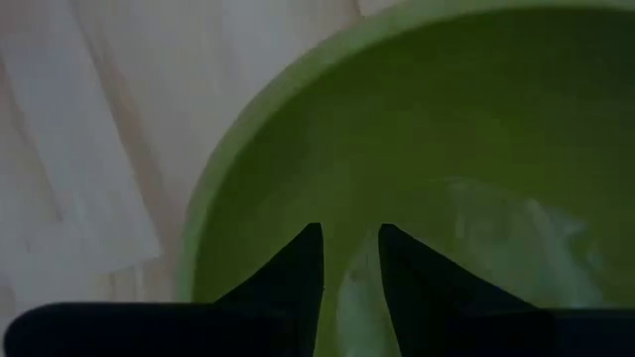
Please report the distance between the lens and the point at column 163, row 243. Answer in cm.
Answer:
17.0 centimeters.
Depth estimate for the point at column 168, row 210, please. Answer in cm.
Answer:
16.9 centimeters.
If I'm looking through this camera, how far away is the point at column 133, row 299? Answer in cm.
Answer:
17.4 centimeters.
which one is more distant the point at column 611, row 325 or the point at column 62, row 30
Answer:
The point at column 62, row 30.
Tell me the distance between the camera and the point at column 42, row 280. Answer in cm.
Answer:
17.5 centimeters.
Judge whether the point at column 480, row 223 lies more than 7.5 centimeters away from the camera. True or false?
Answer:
True.
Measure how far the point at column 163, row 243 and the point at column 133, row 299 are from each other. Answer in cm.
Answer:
3.7 centimeters.
